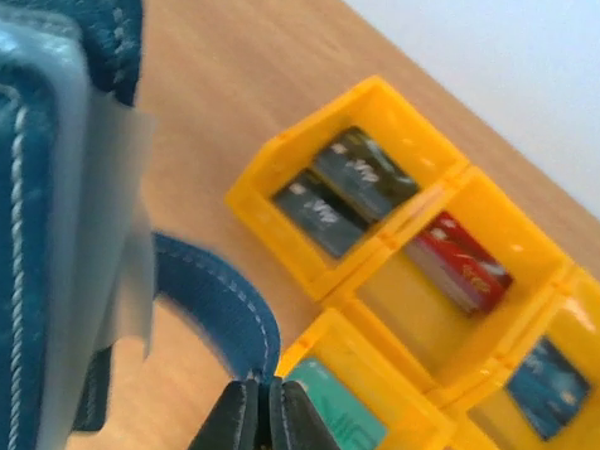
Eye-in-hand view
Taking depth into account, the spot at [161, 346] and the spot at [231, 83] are 27.6 cm apart.
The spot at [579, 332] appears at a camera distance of 45.4 cm.
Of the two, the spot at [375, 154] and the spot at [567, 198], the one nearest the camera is the spot at [375, 154].
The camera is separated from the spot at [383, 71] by 57.7 cm.
